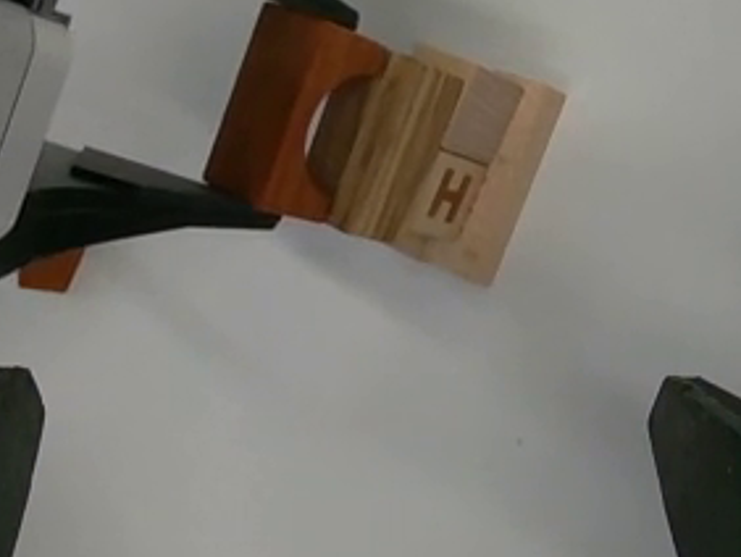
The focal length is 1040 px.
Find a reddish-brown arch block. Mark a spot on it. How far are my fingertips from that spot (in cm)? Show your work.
Where the fingertips would meet: pixel (336, 410), depth ≈ 14.9 cm
Reddish-brown arch block: pixel (298, 61), depth ≈ 30.7 cm
Forward = object depth - fingertip depth = 30.7 - 14.9 = 15.8 cm
Right of the fingertips ≈ -1.4 cm
Down from the fingertips ≈ -8.0 cm
Straight-line distance = √(forward² + right² + down²) = √(15.8² + (-1.4)² + (-8.0)²) = 17.8 cm
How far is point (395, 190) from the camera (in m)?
0.34
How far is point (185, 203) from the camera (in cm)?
29.3
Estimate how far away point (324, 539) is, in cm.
41.5
